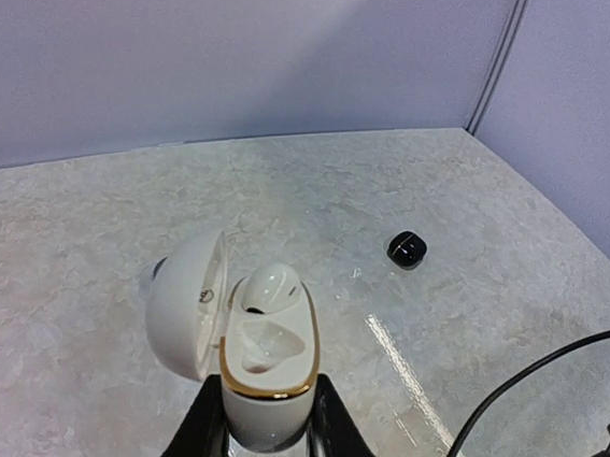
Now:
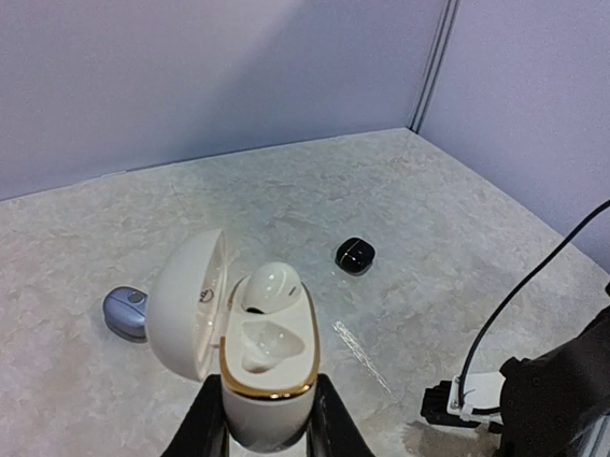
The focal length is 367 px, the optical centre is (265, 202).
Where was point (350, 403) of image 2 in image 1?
[388, 396]
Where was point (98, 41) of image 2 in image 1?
[168, 11]
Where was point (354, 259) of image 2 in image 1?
[406, 253]
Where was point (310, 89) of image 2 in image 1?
[373, 79]
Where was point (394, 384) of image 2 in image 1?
[432, 382]
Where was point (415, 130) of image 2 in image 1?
[471, 132]
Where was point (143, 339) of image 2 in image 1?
hidden
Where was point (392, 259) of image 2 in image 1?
[442, 258]
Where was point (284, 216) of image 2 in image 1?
[340, 203]
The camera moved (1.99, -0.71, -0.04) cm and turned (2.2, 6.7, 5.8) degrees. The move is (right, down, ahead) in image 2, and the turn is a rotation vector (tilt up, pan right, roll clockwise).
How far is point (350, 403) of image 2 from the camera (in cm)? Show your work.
In image 1: (388, 396)
Lens distortion: too large to triangulate
Depth ≈ 31.2 cm
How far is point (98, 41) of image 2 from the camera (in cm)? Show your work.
In image 1: (168, 11)
Lens distortion: too large to triangulate
Depth ≈ 44.7 cm
